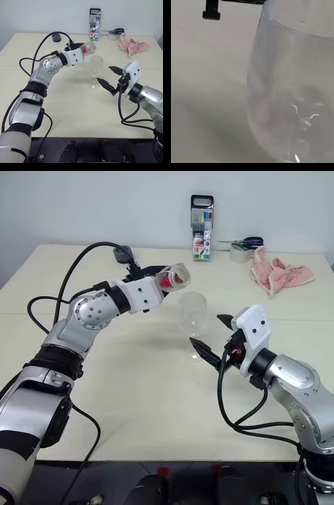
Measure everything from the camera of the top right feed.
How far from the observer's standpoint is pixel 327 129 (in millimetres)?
152

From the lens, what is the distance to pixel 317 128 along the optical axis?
0.499ft

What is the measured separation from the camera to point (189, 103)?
0.365 meters

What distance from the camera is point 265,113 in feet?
0.526

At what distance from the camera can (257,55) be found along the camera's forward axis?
6.00 inches

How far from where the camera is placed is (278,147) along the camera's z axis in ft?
0.539

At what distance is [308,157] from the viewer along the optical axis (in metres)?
0.161

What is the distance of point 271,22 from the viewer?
136 millimetres
